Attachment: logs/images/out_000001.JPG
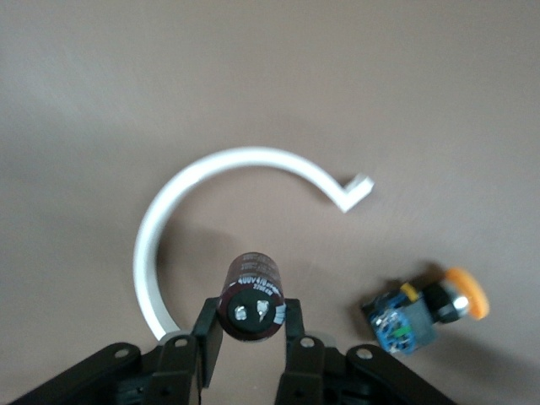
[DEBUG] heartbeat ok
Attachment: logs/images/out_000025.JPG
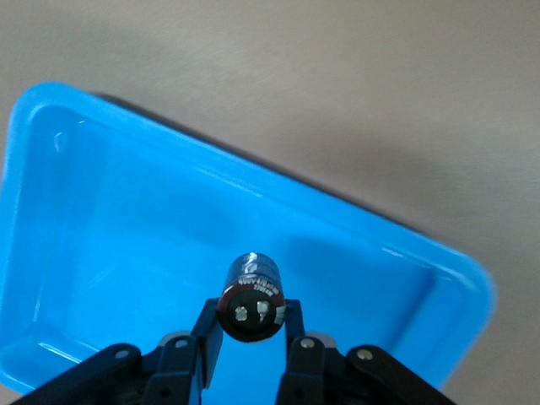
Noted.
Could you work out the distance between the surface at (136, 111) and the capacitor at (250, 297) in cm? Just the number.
15.9

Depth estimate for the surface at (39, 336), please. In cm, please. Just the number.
29.2

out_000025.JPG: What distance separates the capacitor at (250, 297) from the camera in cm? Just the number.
14.4

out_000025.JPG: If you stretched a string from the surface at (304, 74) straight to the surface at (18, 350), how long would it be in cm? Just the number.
33.0

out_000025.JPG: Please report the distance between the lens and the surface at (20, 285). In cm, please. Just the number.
26.2

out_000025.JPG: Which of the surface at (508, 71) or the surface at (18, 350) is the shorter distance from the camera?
surface at (508, 71)

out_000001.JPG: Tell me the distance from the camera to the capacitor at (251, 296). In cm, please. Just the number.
14.4

